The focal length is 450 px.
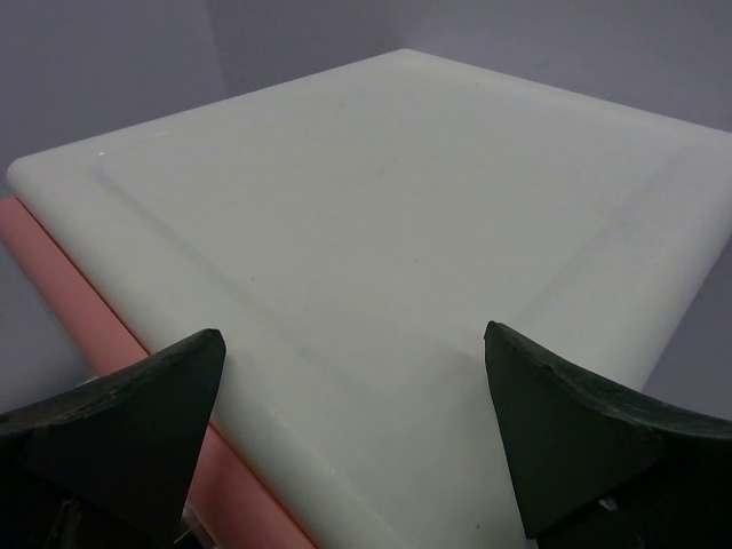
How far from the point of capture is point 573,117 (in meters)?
0.292

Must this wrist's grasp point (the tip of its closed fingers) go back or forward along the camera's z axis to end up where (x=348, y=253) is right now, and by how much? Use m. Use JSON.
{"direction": "forward", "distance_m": 0.042}

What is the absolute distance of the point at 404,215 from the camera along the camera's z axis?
212 mm

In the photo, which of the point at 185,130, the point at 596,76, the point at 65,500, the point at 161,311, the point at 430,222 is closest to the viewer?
the point at 65,500

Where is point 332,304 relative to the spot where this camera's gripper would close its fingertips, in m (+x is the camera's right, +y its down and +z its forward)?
(-0.008, -0.009, 0.020)

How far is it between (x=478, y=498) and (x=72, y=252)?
0.196m

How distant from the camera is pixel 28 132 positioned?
539mm

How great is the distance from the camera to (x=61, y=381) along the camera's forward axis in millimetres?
729

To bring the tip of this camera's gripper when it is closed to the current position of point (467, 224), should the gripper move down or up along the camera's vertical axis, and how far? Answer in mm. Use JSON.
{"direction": "up", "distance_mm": 43}

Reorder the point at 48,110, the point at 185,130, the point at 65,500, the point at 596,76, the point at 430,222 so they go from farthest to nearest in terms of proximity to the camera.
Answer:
1. the point at 48,110
2. the point at 596,76
3. the point at 185,130
4. the point at 430,222
5. the point at 65,500

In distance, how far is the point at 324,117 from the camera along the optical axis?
0.295 m

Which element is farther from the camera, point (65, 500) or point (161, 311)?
point (161, 311)

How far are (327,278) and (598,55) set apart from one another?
0.305m

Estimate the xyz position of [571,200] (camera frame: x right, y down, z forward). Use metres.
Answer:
(0.100, -0.038, 0.221)

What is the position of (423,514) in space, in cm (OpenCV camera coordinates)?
(1.4, 6.1, 11.6)

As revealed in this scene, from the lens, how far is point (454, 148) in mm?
262

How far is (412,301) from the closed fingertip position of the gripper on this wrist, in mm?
33

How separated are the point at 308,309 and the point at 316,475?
0.202 ft

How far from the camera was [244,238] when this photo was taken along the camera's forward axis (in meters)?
0.198

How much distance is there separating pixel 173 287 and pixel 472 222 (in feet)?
0.432

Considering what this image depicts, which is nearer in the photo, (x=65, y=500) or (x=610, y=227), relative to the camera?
(x=65, y=500)

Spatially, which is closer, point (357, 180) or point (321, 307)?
point (321, 307)

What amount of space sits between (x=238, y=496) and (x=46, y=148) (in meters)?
0.610

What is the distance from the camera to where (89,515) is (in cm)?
7.8

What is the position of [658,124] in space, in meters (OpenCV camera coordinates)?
(0.186, -0.099, 0.287)

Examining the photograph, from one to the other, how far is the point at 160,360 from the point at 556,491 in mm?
95

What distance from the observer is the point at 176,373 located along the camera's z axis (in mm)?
113
